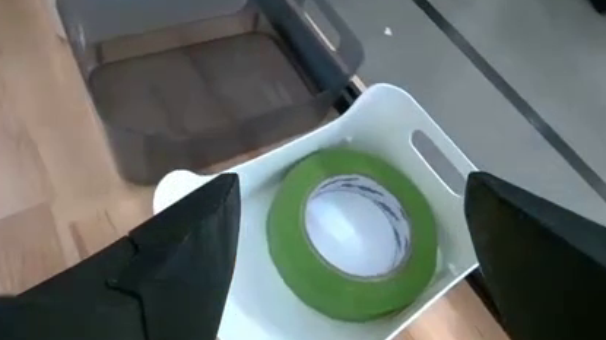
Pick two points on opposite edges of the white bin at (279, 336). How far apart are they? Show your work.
Actual size ≈ 14.1 cm
Opposite edges: (284, 145), (394, 336)
Size in the image = √((394 − 284)² + (336 − 145)²) = 220 px
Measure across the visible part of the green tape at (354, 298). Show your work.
Actual size ≈ 11.9 cm
Opposite edges: (294, 292), (408, 179)
Size in the image = √((408 − 294)² + (292 − 179)²) = 161 px
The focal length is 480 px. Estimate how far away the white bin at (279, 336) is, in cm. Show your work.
Distance from the camera = focal length × actual size / size in the image = 480 × 14.1 / 220 = 30.8 cm
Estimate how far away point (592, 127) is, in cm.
189.0
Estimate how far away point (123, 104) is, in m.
0.379
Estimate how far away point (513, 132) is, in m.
1.755
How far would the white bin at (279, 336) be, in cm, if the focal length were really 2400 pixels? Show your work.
Distance from the camera = focal length × actual size / size in the image = 2400 × 14.1 / 220 = 153.8 cm
